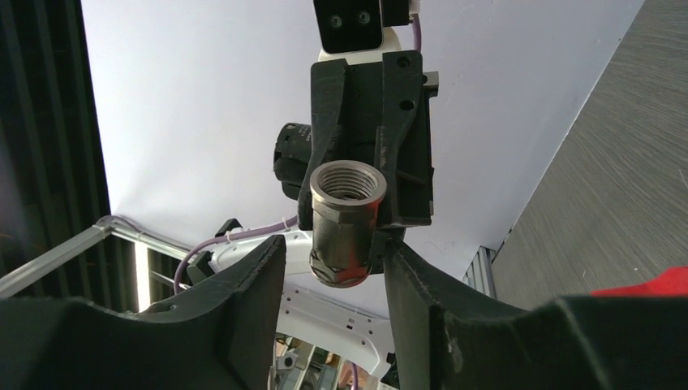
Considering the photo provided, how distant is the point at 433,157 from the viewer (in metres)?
0.677

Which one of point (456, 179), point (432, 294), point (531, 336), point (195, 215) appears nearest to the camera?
point (531, 336)

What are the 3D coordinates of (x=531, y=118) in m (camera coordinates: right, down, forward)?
(0.333, -0.141, 0.604)

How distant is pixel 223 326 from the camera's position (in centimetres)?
7.1

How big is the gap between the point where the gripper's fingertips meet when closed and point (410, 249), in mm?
38

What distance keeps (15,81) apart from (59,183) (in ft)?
1.888

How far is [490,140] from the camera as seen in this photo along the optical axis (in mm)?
637

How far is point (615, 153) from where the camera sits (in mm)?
382

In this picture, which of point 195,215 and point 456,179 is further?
point 195,215

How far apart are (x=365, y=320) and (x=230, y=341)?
44.9cm

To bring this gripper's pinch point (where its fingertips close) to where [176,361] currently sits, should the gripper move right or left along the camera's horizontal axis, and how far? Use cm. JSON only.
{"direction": "left", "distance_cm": 2.2}

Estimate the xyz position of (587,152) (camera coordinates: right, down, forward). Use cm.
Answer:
(31.5, -6.0, 44.0)

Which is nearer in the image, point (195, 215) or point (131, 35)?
point (131, 35)

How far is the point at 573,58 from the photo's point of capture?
552 millimetres

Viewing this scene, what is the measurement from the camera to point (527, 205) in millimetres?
571

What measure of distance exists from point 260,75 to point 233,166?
0.706 feet

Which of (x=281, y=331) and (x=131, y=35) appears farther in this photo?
(x=131, y=35)

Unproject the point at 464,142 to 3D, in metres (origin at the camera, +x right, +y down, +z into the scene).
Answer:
(0.232, -0.105, 0.650)

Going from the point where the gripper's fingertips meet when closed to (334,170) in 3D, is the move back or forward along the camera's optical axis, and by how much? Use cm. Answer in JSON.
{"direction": "back", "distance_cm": 2.5}

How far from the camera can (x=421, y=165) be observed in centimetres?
19.4

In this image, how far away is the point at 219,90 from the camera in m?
0.716

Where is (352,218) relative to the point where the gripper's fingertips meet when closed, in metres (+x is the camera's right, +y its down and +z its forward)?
(0.007, -0.012, -0.034)

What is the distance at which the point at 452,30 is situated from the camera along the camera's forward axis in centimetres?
57.4

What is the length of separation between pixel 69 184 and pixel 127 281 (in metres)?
1.338

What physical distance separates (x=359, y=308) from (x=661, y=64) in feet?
2.390

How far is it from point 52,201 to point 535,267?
252.3 cm

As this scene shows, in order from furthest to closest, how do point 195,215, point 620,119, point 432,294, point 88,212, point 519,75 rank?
point 88,212
point 195,215
point 519,75
point 620,119
point 432,294
